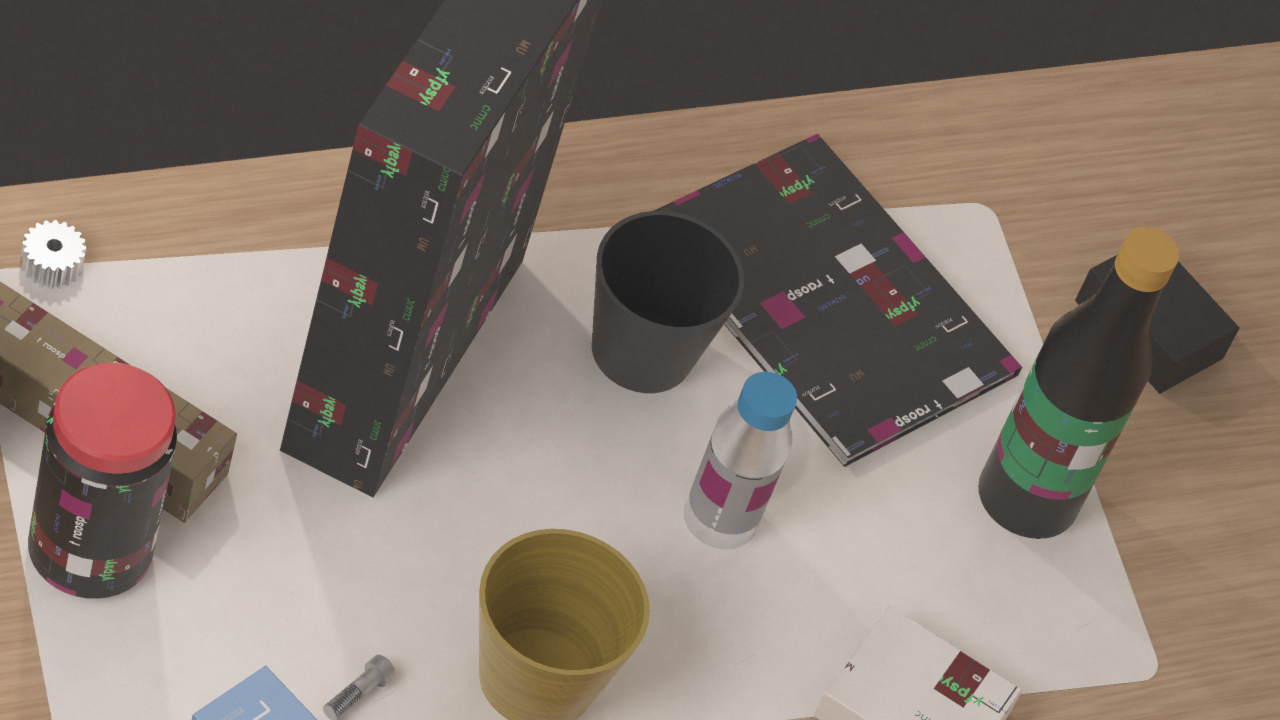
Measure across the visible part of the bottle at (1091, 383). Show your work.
Physical size ~ 5.9 cm
Opposite edges: (1037, 357), (1134, 405)
Apparent size = sqrt((1134 - 1037)**2 + (405 - 357)**2) = 108 px
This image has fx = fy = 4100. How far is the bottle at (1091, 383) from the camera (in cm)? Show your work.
Depth = focal length * physical size / apparent size = 4100 * 5.9 / 108 = 224.0 cm
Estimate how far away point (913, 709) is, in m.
2.210
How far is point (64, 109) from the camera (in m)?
3.309
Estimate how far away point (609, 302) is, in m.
2.272
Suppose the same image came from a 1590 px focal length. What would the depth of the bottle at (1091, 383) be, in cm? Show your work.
Depth = focal length * physical size / apparent size = 1590 * 5.9 / 108 = 86.9 cm
